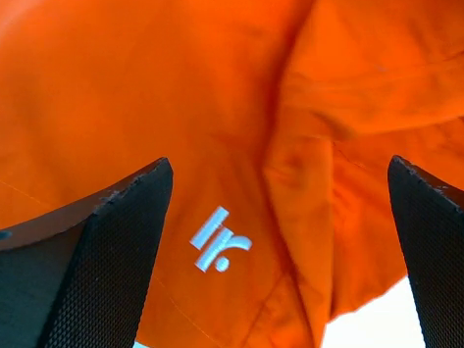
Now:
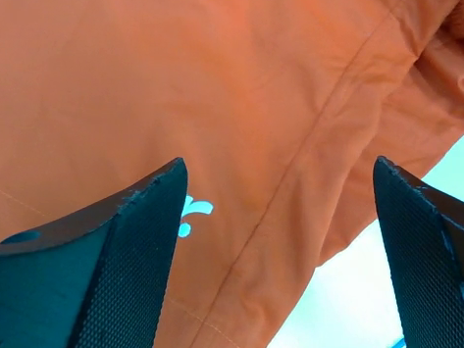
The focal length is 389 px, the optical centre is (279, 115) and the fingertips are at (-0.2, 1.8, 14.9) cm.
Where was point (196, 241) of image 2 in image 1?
[233, 276]
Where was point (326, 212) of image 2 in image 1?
[362, 253]
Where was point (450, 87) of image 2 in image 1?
out of view
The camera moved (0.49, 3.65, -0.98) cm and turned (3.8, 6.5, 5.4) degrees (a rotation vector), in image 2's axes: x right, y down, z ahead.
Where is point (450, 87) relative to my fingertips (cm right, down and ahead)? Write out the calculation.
Same point in image 1: out of view, so can't triangulate
Estimated depth ≈ 27.9 cm
Right of the camera = (x − centre x) × depth / focal length = (450 − 279) × 27.9 / 389 = 12.3 cm
Down from the camera = (y − centre y) × depth / focal length = (87 − 115) × 27.9 / 389 = -2.0 cm
From the fingertips = (right, down, depth) − fingertips = (12.3, -2.0, 27.9) − (-0.2, 1.8, 14.9) = (12.5, -3.8, 13.0) cm
Between the fingers? no
